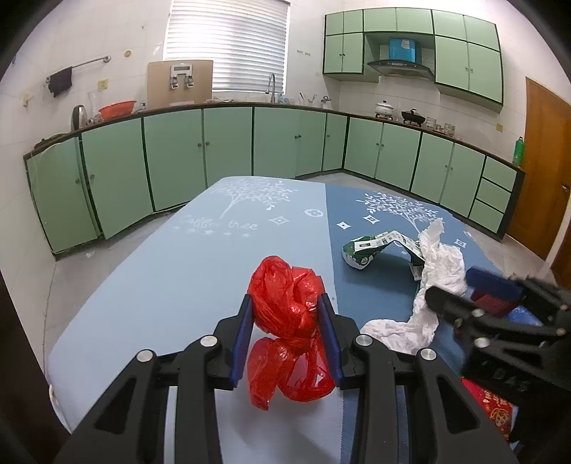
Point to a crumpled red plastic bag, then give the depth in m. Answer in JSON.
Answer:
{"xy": [286, 303], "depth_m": 0.106}

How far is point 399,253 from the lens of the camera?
0.283 metres

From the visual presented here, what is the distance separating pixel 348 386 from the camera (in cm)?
6.3

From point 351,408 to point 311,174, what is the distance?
235.4 centimetres

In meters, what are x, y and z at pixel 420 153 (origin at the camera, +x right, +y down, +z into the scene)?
(1.377, -0.912, 1.793)

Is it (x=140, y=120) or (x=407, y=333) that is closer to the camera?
(x=407, y=333)

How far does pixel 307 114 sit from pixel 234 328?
218.4 centimetres

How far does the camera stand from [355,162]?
8.007ft

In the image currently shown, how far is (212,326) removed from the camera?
0.176m

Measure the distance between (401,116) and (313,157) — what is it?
4.470 ft

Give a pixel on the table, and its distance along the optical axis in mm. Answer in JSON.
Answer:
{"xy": [178, 285], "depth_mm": 213}

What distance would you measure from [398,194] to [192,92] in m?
2.176

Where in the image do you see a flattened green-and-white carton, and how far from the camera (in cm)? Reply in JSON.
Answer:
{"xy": [378, 246], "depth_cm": 21.8}

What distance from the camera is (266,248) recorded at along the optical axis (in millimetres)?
280

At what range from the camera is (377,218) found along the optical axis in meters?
0.373

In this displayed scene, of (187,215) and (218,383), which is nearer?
(218,383)

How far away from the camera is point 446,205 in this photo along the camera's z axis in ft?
5.790

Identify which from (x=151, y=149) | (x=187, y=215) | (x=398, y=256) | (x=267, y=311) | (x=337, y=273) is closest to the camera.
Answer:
(x=267, y=311)

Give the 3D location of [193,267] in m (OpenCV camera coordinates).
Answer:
(-0.108, 0.029, 0.240)

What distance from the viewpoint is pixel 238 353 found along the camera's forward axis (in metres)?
0.074
